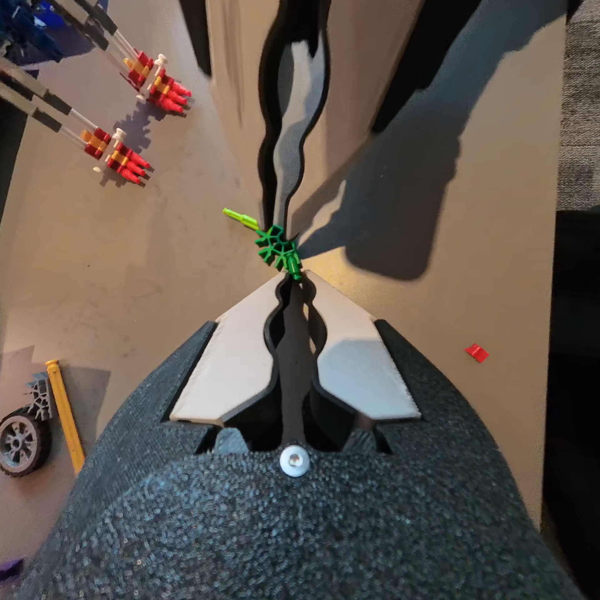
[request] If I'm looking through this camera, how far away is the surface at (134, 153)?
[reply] That's 179 mm.
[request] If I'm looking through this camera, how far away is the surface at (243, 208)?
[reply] That's 168 mm.
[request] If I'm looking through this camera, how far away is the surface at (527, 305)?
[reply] That's 132 mm.
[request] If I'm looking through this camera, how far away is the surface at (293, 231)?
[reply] That's 132 mm.
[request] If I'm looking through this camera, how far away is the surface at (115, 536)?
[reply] That's 42 mm.
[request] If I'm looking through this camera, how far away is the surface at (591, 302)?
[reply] That's 143 mm.
